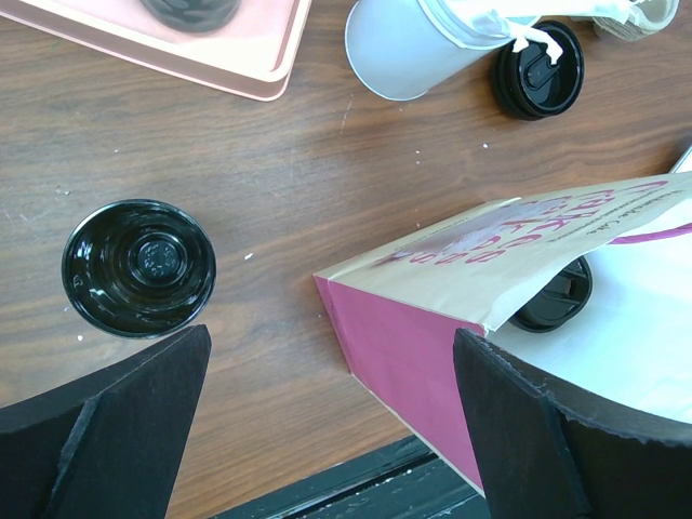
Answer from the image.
1. How far left/right must the TCP travel to sit in line with the black cup seen at x=137, y=260? No need to be exact.
The lateral offset of the black cup seen at x=137, y=260 from the gripper fingertips is 0.17 metres left.
2. fingertips to the paper bag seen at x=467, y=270 under 0.19 metres? Return a boolean.
true
3. Distance the end effector must still advance to draw level with the black cup seen at x=137, y=260? No need to be exact.
Measured along the approach axis, the fingertips are short of the black cup seen at x=137, y=260 by 0.15 metres.
